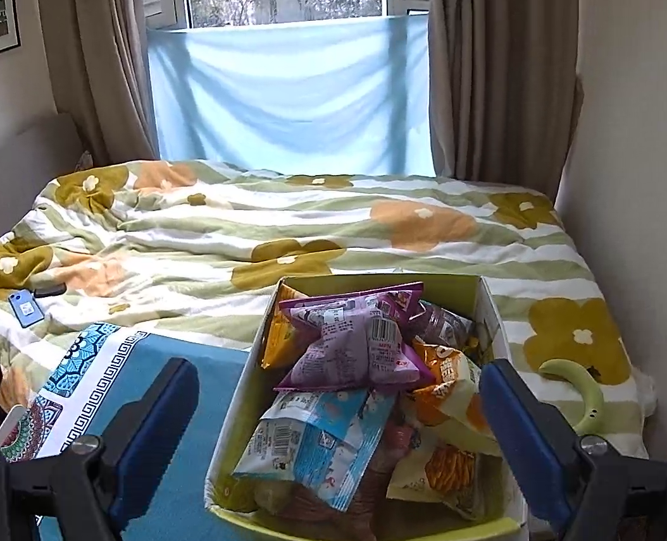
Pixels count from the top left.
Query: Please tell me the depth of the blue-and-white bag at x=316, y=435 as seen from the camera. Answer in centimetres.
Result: From the look of it, the blue-and-white bag at x=316, y=435 is 27.5 centimetres from the camera.
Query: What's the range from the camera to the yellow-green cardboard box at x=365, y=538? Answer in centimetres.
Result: The camera is separated from the yellow-green cardboard box at x=365, y=538 by 28.3 centimetres.
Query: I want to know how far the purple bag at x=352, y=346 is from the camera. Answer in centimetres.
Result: Along the camera's viewing axis, the purple bag at x=352, y=346 is 30.3 centimetres out.
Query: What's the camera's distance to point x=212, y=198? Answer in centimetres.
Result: From where the picture was taken, point x=212, y=198 is about 121.0 centimetres away.
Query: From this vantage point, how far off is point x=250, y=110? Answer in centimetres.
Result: Point x=250, y=110 sits 149.0 centimetres from the camera.
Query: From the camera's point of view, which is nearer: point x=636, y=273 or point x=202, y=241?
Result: Weighing point x=636, y=273 against point x=202, y=241 for camera distance, the nearer is point x=636, y=273.
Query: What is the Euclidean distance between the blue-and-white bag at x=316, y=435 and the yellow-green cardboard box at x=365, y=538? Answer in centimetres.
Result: A straight line from the blue-and-white bag at x=316, y=435 to the yellow-green cardboard box at x=365, y=538 would be 12.0 centimetres long.
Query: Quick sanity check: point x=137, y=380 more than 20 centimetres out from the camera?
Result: yes
